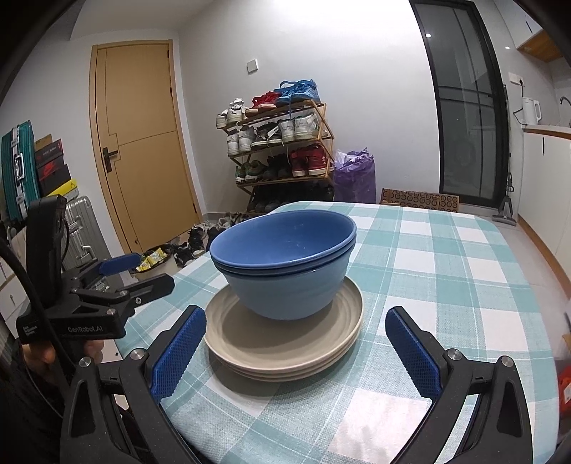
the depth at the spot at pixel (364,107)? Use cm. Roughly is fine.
105 cm.
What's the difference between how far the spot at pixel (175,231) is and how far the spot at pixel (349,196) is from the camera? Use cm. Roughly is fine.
89 cm.
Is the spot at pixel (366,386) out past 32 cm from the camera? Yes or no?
No.
